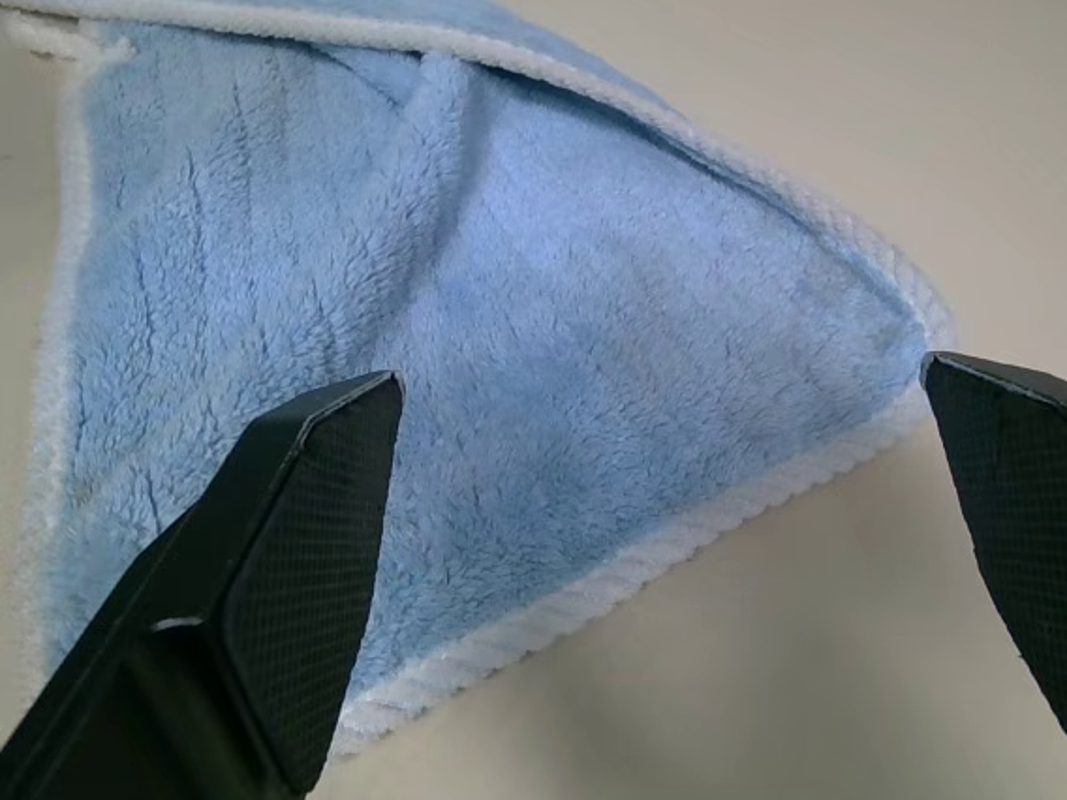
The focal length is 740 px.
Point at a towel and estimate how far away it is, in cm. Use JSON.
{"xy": [340, 171], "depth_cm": 20.9}
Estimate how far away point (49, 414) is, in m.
0.154
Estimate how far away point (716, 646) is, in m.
0.139
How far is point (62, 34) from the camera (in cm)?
23.7
